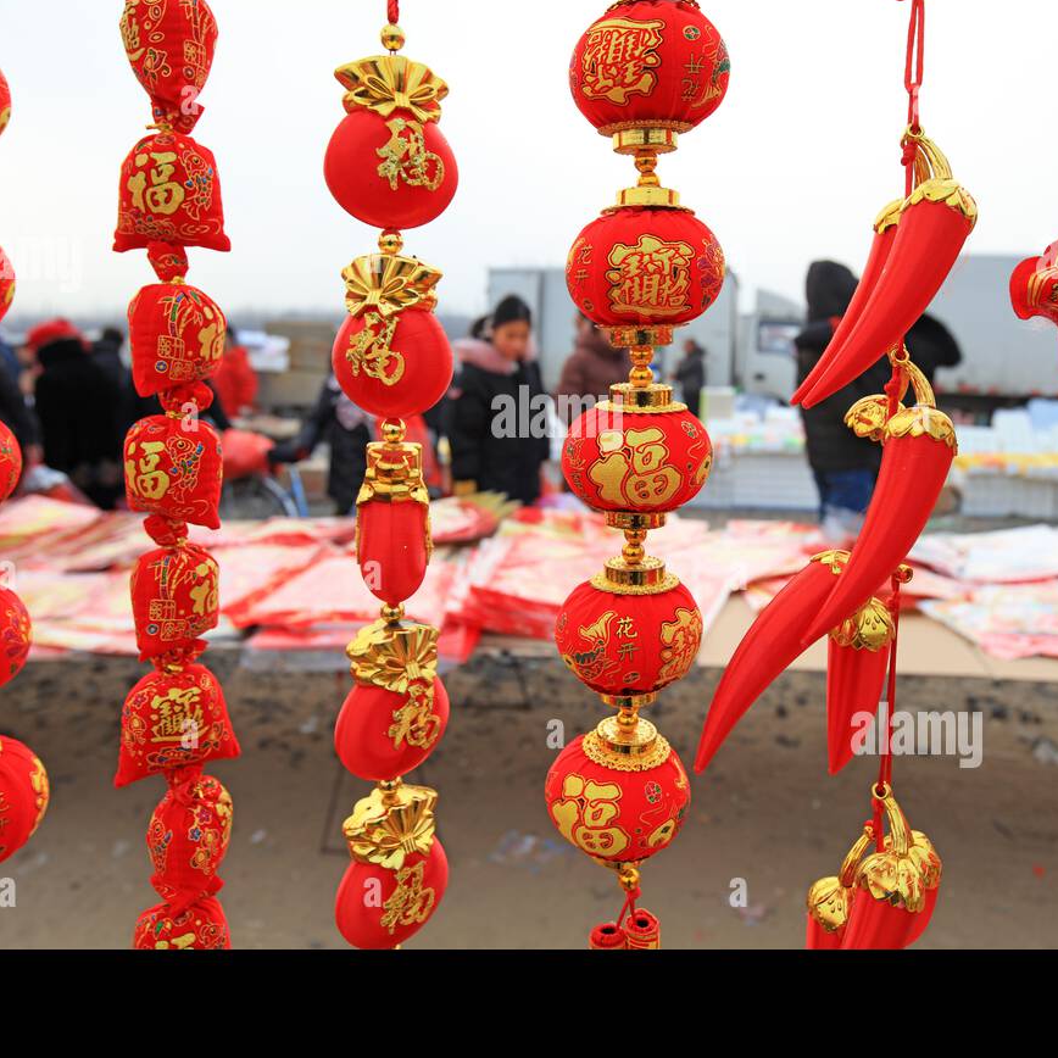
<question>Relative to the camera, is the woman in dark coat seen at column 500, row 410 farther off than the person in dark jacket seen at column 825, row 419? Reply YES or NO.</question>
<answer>YES.</answer>
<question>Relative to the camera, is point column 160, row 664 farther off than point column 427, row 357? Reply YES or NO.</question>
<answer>YES.</answer>
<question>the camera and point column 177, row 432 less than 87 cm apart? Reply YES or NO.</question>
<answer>NO.</answer>
